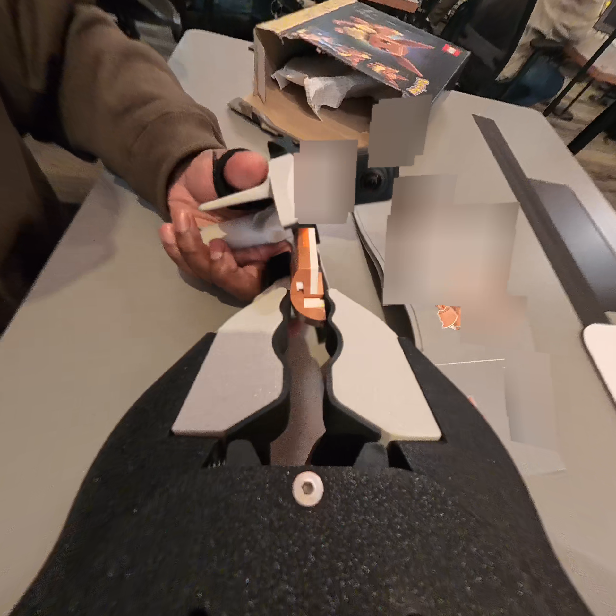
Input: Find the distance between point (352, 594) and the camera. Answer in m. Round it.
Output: 0.04 meters
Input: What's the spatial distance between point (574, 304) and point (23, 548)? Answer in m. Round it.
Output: 0.54 meters
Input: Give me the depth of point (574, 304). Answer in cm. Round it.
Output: 32 centimeters
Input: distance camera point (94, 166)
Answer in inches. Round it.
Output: 53 inches
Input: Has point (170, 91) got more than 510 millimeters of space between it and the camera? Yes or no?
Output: no
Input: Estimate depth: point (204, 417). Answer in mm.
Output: 66 millimeters
